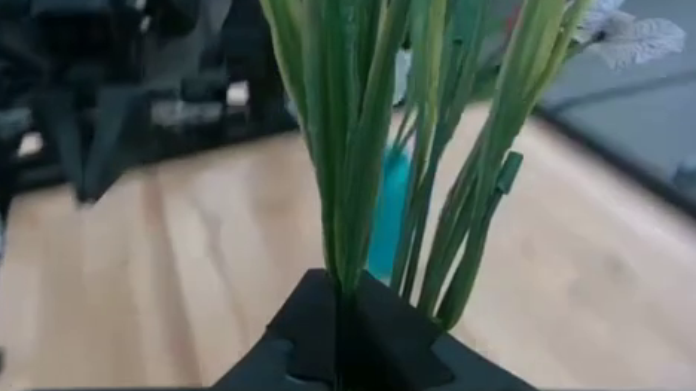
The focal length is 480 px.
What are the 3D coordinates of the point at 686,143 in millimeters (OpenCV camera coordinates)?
(1503, -232, 2301)

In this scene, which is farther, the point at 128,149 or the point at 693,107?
the point at 693,107

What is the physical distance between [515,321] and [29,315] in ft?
1.507

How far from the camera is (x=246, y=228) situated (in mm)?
539

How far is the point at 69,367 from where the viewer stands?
1.276 ft

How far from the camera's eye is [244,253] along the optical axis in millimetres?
506

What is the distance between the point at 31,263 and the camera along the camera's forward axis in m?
0.484

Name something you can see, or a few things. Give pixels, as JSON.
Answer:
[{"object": "white spray", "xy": [637, 40]}]

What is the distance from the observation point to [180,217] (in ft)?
1.804

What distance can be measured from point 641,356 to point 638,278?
0.310 ft

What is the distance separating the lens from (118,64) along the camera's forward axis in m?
0.314

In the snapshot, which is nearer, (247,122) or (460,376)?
(460,376)

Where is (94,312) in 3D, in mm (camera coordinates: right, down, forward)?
(-245, 113, 437)

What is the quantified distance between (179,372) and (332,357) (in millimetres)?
377

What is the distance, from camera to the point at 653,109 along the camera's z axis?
2547 mm

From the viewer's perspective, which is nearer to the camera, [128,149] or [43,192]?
[128,149]

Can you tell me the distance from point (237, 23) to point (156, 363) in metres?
0.404

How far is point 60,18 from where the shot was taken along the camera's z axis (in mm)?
275
